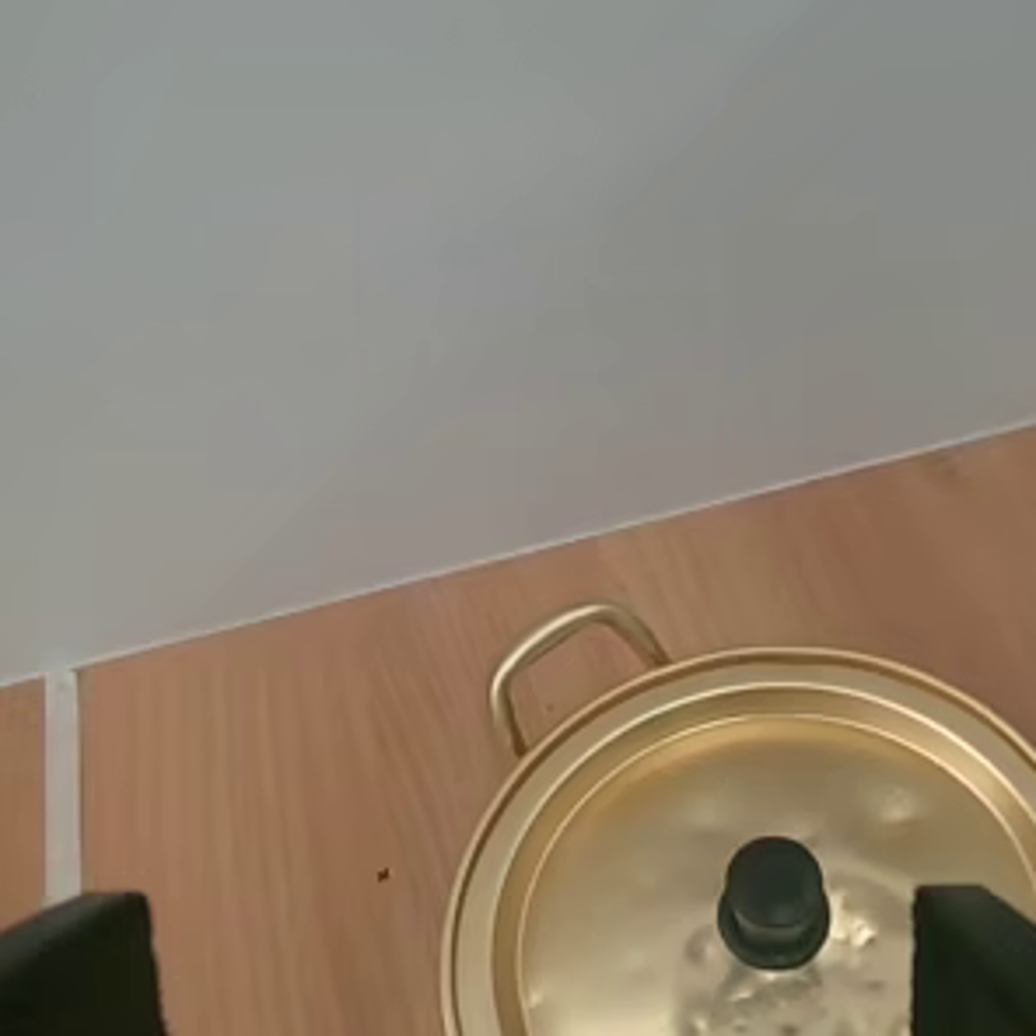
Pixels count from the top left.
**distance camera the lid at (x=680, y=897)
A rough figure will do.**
~35 cm

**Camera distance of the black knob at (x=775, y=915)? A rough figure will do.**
~32 cm

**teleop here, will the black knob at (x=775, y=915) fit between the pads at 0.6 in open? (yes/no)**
No

